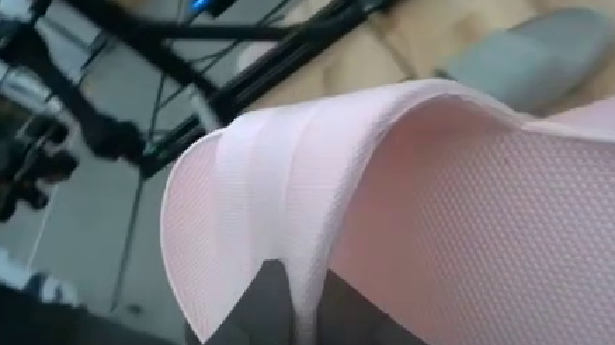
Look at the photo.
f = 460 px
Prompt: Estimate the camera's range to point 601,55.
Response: 46.3 cm

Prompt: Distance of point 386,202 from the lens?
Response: 14.6 cm

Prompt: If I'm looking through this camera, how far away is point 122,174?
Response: 354.0 cm

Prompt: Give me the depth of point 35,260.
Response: 386.1 cm

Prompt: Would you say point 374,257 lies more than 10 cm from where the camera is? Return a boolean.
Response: true

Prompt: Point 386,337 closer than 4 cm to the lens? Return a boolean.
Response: false

